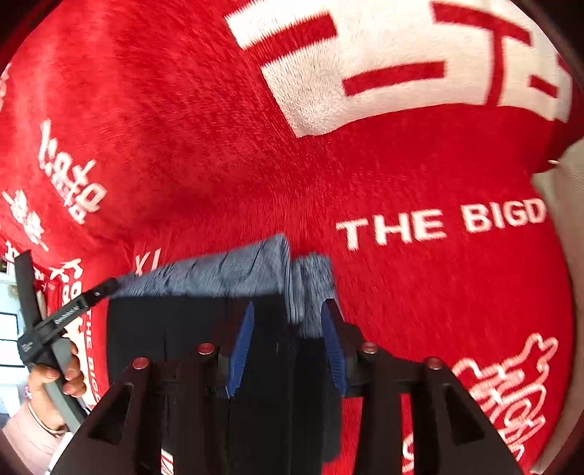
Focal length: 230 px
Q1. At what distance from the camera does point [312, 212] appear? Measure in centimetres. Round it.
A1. 20 centimetres

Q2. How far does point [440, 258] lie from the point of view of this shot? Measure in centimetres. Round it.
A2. 15 centimetres

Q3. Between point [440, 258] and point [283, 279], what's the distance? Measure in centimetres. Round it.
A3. 13 centimetres

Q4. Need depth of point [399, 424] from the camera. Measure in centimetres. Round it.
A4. 4 centimetres

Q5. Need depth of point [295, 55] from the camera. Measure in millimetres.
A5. 89 millimetres

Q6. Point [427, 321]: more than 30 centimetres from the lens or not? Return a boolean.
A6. false

